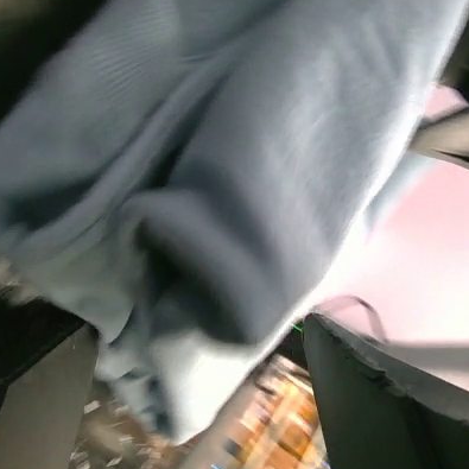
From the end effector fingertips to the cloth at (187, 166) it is 0.07 m.
